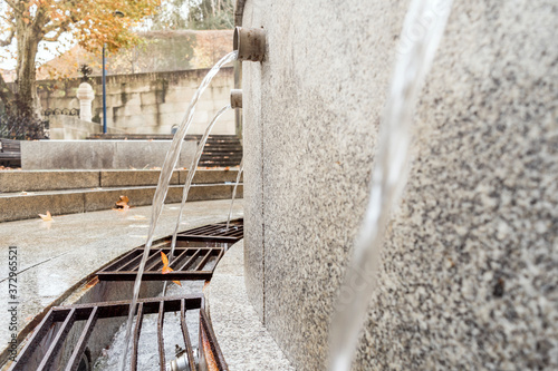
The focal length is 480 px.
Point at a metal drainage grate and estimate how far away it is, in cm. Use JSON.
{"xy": [154, 264], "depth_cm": 155.9}
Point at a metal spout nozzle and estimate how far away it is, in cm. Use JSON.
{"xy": [249, 44], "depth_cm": 114.9}
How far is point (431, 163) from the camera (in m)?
0.852
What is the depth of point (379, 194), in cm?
89.1
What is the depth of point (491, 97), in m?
0.822
